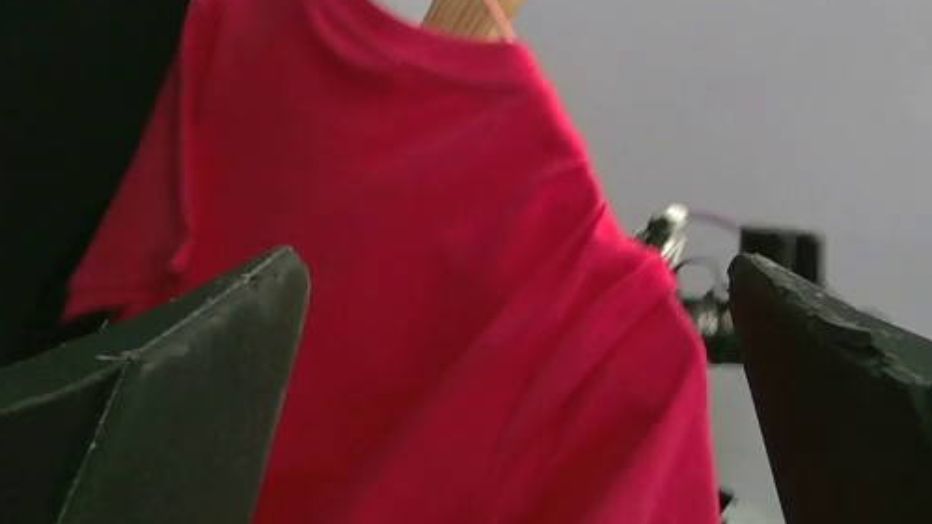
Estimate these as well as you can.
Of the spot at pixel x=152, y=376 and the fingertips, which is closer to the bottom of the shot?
the spot at pixel x=152, y=376
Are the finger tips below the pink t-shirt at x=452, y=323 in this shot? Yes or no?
no
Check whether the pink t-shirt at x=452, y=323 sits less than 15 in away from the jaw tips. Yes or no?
yes
